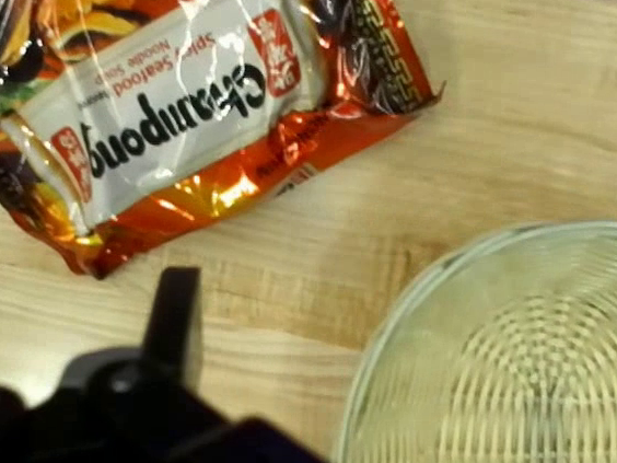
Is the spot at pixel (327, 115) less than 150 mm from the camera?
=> no
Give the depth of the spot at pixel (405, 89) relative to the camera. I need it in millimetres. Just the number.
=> 290
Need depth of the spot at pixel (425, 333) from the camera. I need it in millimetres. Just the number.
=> 300
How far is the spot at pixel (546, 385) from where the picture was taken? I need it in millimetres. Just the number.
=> 324
